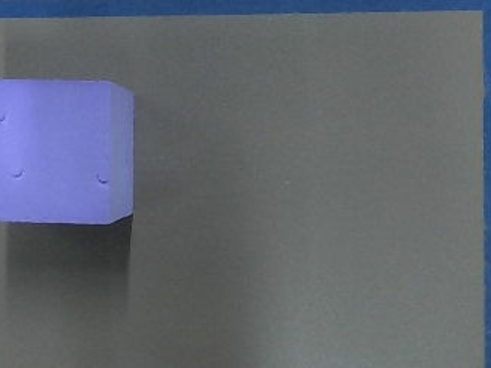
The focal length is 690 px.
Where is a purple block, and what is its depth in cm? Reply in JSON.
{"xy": [51, 142], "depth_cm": 28.8}
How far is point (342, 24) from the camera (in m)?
0.336
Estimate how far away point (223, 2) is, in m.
0.342
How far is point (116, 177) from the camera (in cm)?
30.2
